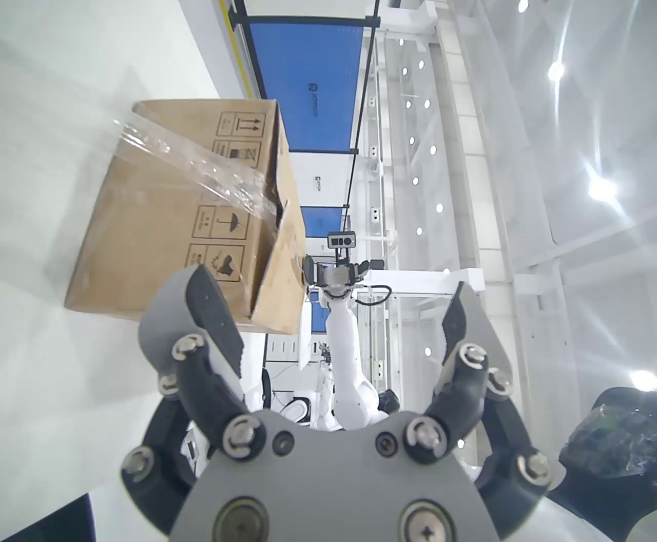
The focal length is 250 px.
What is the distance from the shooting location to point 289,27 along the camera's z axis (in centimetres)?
189.3

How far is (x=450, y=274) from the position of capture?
6.616 meters

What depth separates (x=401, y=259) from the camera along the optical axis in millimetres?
6877

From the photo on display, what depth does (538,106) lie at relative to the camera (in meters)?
4.597

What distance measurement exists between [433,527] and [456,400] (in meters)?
0.030

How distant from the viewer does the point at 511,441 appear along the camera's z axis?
67 mm

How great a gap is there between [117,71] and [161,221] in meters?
0.174

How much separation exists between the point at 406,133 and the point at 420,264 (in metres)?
3.888

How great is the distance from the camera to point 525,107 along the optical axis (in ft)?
16.117

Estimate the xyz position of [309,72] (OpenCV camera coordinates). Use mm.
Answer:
(-254, -1891, 2257)

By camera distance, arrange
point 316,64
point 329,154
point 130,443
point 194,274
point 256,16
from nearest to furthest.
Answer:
point 194,274, point 130,443, point 256,16, point 316,64, point 329,154

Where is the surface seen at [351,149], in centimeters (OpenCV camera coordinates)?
(21.6, -161.3, 321.7)

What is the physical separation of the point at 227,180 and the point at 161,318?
7.43 inches

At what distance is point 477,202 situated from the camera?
6.084 metres

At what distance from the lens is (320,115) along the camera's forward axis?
2.724m

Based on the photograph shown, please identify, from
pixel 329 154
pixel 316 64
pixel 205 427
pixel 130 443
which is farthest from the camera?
pixel 329 154

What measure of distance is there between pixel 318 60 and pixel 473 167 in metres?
5.371

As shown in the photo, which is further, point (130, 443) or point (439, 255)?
point (439, 255)

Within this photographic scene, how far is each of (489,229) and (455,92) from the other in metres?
3.557

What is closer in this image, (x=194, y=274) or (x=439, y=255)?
(x=194, y=274)

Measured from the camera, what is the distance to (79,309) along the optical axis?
19.9 centimetres

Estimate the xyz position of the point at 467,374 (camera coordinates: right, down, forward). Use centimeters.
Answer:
(4.1, 3.2, 7.4)
